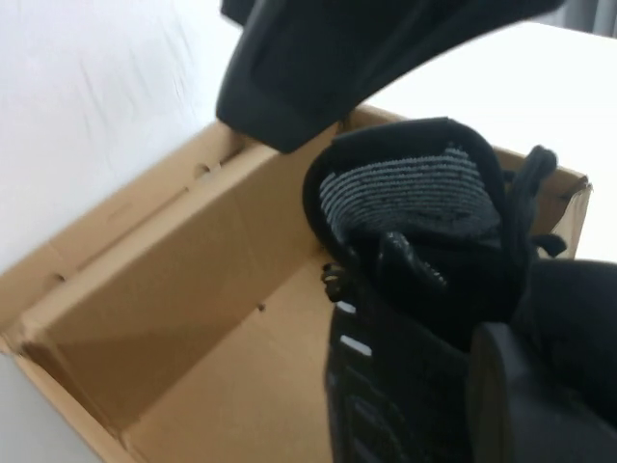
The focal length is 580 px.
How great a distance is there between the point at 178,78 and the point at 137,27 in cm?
7.4

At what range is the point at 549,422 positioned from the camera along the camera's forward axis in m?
0.066

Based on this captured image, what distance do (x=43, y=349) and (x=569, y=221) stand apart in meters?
0.343

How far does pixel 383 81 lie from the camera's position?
128 millimetres

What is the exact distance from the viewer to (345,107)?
5.23 inches

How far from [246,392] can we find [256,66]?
37.1 centimetres

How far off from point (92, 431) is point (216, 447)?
0.134m

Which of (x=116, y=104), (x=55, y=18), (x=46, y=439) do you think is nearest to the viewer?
(x=46, y=439)

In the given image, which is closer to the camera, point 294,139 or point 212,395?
point 294,139

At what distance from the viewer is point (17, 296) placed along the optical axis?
21.78 inches

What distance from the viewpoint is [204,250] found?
0.451 m

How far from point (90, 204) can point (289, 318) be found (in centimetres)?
28.5

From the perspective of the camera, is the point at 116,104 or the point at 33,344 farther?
the point at 116,104

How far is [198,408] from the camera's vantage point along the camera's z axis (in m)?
0.460

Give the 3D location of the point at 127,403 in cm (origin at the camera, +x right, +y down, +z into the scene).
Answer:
(-13.6, 12.2, 45.2)

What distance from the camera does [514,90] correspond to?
27.22 inches

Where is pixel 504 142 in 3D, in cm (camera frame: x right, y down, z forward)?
(21.2, -10.9, 62.5)

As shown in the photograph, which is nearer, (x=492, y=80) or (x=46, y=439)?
(x=46, y=439)

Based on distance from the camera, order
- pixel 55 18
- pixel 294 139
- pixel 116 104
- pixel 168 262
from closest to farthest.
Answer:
pixel 294 139
pixel 168 262
pixel 55 18
pixel 116 104

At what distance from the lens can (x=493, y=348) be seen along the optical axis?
9.5cm

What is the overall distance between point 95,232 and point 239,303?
19.3 cm

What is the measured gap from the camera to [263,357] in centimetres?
48.0

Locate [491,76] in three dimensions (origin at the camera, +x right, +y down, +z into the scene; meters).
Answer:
(0.227, -0.206, 0.721)
